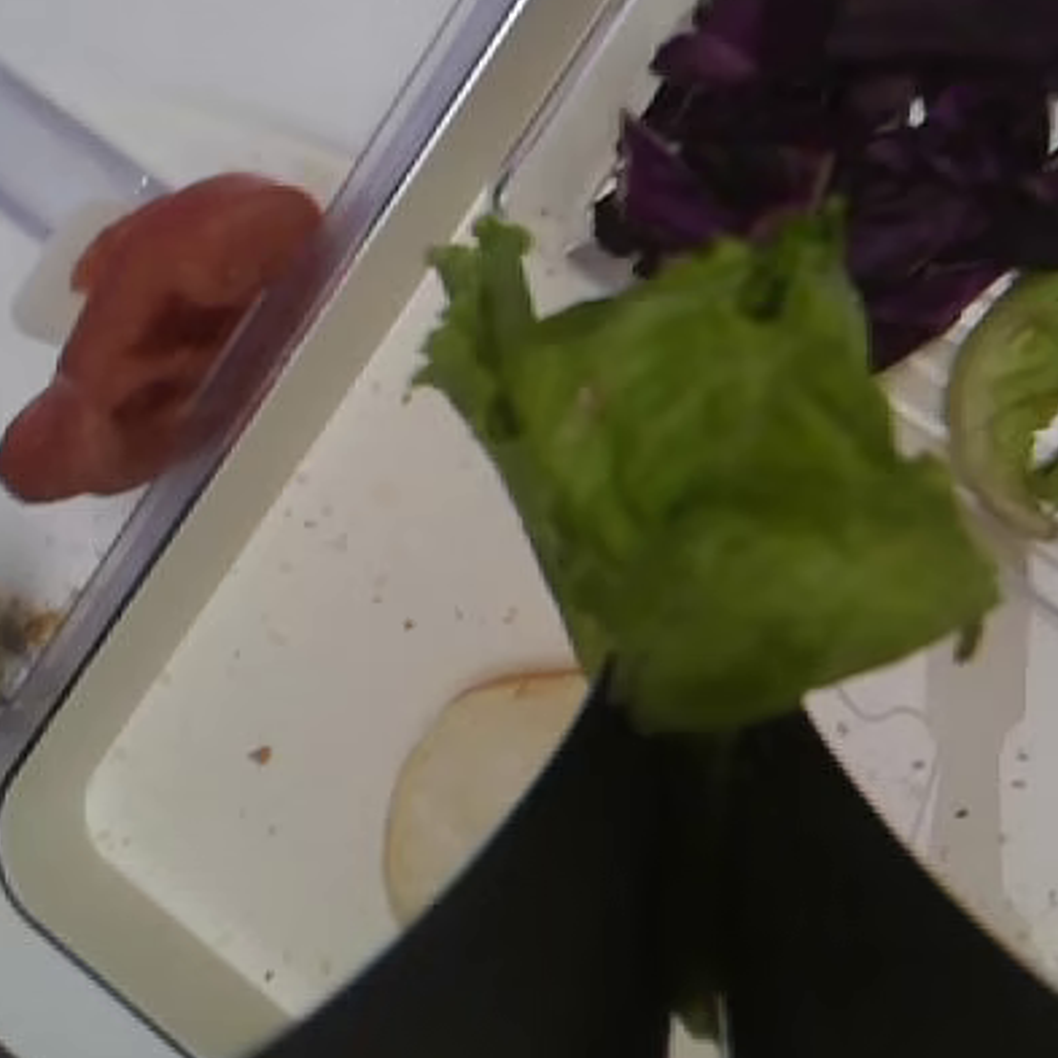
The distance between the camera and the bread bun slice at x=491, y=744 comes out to 33.3 cm.
